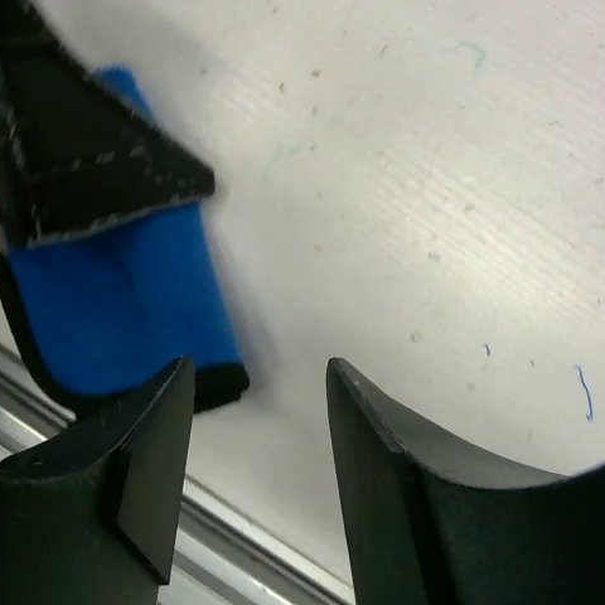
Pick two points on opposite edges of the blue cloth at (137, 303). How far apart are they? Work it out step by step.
Real span ≈ 8.4 cm
Edge pixels: (32, 331), (217, 283)
Span in the image = sqrt((217 - 32)^2 + (331 - 283)^2) = 191 px
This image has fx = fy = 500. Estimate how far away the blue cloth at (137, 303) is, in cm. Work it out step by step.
Distance = focal length * real span / span in the image = 500 * 8.4 / 191 = 22.0 cm
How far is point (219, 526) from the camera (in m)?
0.239
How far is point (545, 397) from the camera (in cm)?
21.1
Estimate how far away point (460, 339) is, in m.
0.214
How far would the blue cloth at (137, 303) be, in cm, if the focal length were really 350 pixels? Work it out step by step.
Distance = focal length * real span / span in the image = 350 * 8.4 / 191 = 15.4 cm
